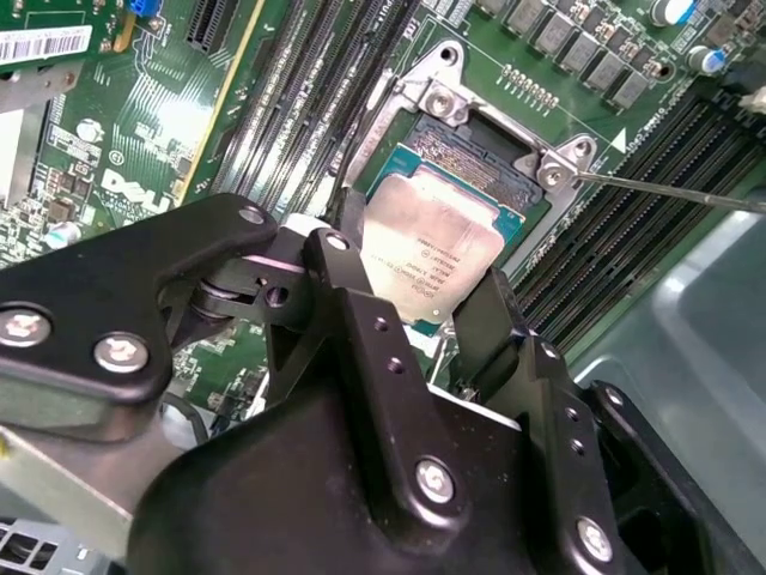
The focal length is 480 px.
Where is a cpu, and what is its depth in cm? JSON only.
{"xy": [431, 246], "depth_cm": 14.8}
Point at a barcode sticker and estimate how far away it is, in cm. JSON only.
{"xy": [42, 46], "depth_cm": 10.7}
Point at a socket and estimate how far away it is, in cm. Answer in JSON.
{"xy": [473, 150], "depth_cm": 16.1}
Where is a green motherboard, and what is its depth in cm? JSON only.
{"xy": [166, 120], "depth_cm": 16.1}
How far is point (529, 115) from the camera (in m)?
0.158
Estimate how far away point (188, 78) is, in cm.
15.5
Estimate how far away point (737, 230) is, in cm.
17.2
